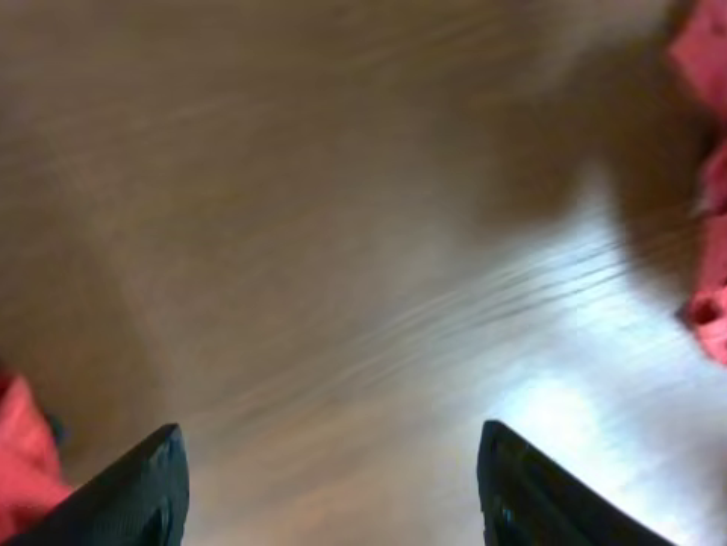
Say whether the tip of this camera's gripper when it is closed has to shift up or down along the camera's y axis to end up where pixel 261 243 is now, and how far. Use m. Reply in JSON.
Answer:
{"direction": "up", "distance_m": 0.050}

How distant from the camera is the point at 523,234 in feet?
1.05

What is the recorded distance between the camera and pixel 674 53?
321 millimetres

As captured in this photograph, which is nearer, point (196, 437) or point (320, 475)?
point (196, 437)

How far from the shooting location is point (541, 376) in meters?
0.35

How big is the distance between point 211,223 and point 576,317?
0.825ft

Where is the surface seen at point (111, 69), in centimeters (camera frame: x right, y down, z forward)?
(-12.2, -9.8, 23.0)

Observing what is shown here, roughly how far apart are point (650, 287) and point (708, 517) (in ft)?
0.79

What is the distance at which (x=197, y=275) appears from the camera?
0.27 m

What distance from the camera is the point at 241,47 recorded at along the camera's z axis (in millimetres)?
245

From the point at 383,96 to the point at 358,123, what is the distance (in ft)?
0.07

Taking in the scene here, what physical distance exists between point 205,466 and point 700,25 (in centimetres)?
41.3

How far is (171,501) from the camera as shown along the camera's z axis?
85 millimetres

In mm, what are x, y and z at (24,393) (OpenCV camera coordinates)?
(-168, 60, 233)

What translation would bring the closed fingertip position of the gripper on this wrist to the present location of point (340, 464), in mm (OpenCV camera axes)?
(-10, 91, 225)

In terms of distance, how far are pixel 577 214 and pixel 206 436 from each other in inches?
10.72

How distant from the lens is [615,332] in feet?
1.19

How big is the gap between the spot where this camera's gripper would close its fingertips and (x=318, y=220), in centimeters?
19.4

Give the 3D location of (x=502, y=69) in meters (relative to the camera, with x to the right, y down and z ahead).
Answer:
(0.080, -0.118, 0.289)

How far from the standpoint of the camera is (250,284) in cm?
27.4

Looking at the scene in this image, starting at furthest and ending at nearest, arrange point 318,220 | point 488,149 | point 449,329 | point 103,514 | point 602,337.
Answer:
point 602,337 > point 449,329 > point 488,149 > point 318,220 > point 103,514

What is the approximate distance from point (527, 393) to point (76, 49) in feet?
1.11

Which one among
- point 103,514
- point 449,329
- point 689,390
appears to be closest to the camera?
point 103,514

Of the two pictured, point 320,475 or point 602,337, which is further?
point 602,337

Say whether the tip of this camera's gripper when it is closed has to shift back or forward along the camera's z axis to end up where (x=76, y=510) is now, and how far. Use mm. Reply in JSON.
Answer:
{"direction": "back", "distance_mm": 34}

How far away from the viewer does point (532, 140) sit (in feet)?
1.00

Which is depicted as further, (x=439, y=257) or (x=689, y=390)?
(x=689, y=390)
